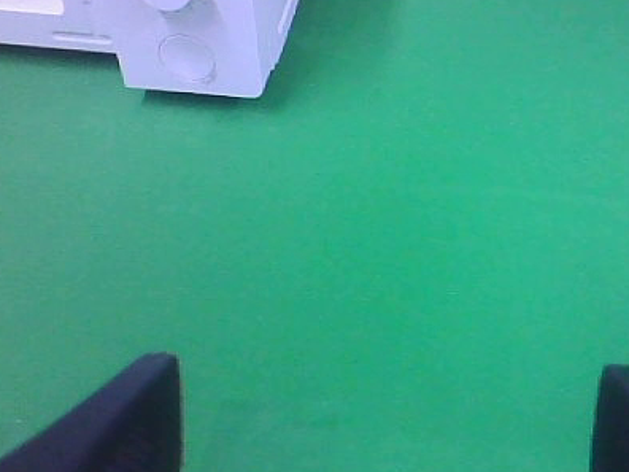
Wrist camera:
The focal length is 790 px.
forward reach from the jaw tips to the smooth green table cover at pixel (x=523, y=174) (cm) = 37.5
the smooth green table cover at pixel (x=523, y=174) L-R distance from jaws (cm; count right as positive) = 8.9
